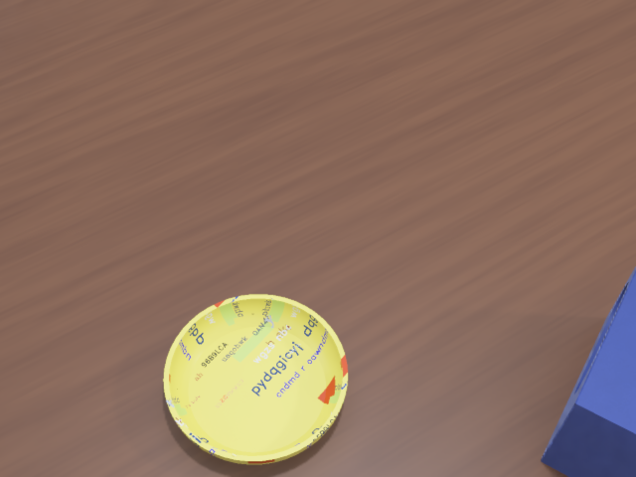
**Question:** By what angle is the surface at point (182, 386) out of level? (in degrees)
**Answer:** 46

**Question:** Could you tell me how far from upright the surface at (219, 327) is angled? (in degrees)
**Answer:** 41

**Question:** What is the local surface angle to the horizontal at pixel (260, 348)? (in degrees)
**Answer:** 0

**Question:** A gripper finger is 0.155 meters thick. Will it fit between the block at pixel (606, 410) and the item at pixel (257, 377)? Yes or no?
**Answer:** no

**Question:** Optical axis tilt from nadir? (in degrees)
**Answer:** 35

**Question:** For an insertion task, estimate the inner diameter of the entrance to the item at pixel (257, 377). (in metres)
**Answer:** 0.076

